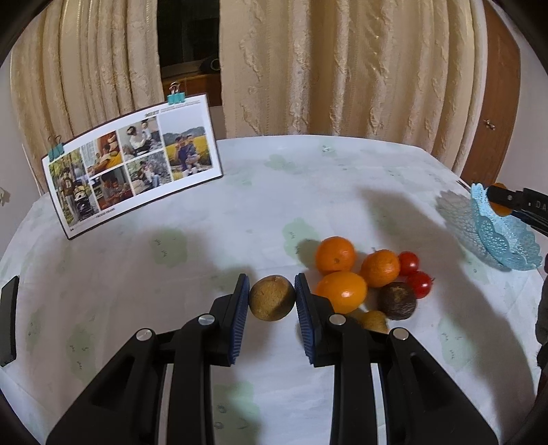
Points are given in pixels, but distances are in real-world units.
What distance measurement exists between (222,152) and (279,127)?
0.282m

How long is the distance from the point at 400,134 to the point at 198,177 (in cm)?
81.0

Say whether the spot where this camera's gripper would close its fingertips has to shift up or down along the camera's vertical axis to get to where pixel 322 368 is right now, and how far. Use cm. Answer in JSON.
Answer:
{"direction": "down", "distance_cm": 7.5}

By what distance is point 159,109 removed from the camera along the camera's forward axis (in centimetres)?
24.3

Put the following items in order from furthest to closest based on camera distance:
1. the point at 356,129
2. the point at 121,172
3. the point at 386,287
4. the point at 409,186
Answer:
1. the point at 356,129
2. the point at 409,186
3. the point at 121,172
4. the point at 386,287

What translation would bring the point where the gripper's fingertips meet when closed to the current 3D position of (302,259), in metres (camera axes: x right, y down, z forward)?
(0.031, -0.001, 0.084)

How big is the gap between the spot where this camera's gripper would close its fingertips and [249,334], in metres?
0.062

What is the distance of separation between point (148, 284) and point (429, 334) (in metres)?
0.284

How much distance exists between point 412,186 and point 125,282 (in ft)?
1.543

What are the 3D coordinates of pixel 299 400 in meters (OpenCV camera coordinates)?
(0.020, 0.127, 0.114)

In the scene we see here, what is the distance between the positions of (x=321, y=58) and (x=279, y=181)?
493 mm

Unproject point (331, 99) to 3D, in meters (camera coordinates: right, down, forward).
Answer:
(0.175, -0.381, 0.533)

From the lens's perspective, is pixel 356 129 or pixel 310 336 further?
pixel 356 129

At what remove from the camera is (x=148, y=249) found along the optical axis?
21.9 centimetres

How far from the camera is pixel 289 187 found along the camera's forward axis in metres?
0.310

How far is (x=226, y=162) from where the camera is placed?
1.219ft

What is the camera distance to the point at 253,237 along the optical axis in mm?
237

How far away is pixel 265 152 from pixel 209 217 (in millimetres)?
199

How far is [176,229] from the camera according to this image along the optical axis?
0.802ft

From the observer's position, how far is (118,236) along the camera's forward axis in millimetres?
232

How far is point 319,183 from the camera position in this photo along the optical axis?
31.9 cm

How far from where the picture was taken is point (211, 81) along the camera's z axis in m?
0.527

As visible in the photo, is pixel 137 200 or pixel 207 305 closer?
pixel 207 305

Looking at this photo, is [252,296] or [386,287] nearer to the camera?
[252,296]

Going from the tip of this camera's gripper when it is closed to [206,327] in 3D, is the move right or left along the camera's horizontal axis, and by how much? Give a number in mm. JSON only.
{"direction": "left", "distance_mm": 24}

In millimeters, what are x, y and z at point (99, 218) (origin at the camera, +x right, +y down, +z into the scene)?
(-266, -12, 244)

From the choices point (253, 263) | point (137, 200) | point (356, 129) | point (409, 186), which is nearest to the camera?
point (253, 263)
